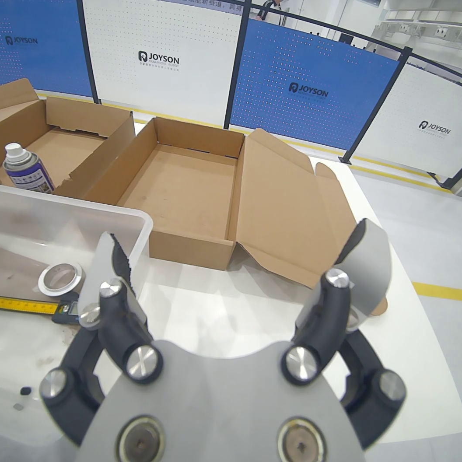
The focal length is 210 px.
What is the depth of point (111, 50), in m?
1.94
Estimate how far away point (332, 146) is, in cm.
242.6
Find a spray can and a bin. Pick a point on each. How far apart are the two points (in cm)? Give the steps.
Spray can: at (25, 169), depth ≈ 25.7 cm
Bin: at (140, 223), depth ≈ 23.9 cm
Offset across the image ≈ 17.9 cm
Depth offset = 25.7 − 23.9 = 1.8 cm
Straight-line distance = √(offset across the image² + depth offset²) = √(17.9² + 1.8²) = 18.0 cm
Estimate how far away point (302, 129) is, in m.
2.33
